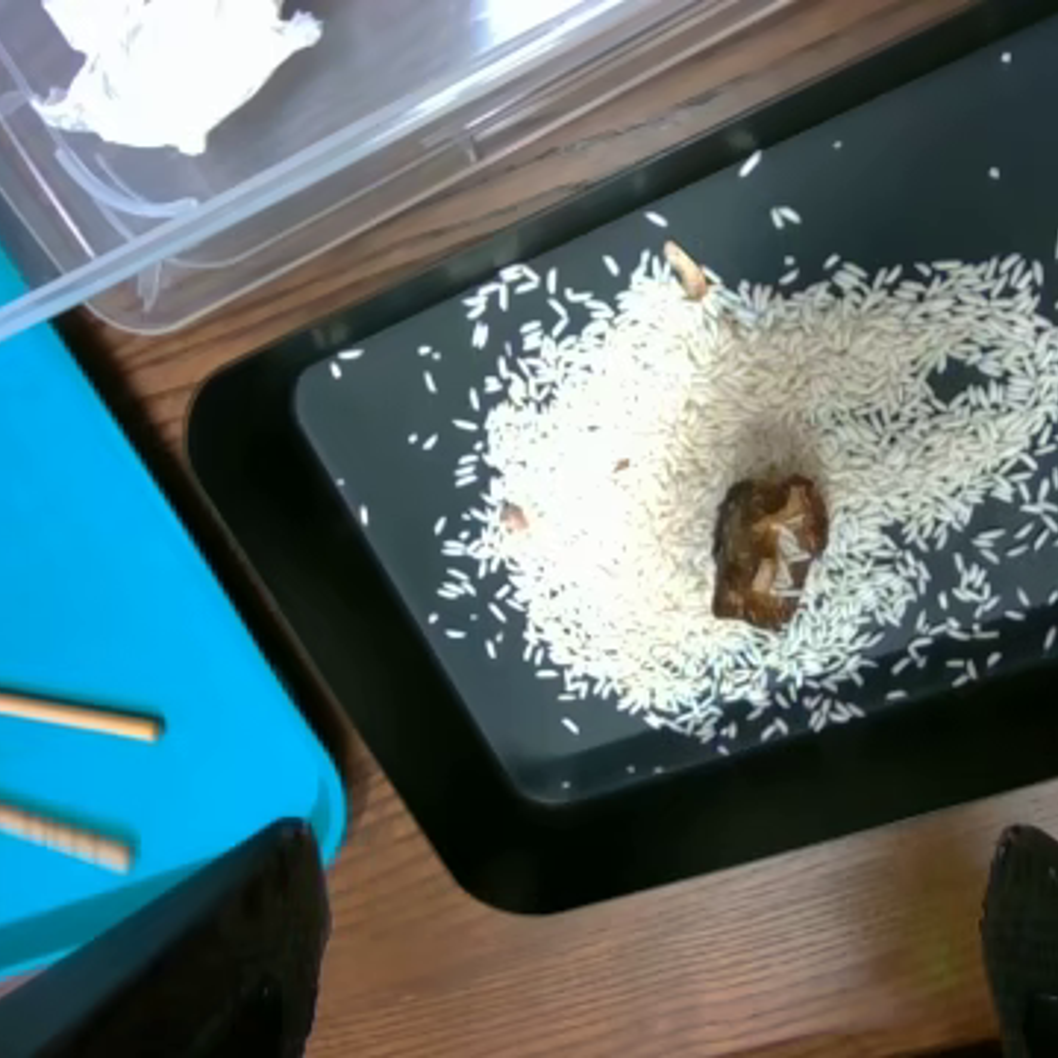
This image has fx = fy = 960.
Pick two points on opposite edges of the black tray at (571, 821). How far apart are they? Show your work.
Physical size: about 19.4 cm
Edge pixels: (722, 131), (908, 811)
Size in pixels = sqrt((908 - 722)^2 + (811 - 131)^2) = 705 px
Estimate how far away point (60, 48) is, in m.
0.245
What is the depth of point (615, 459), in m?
0.272
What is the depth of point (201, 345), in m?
0.277
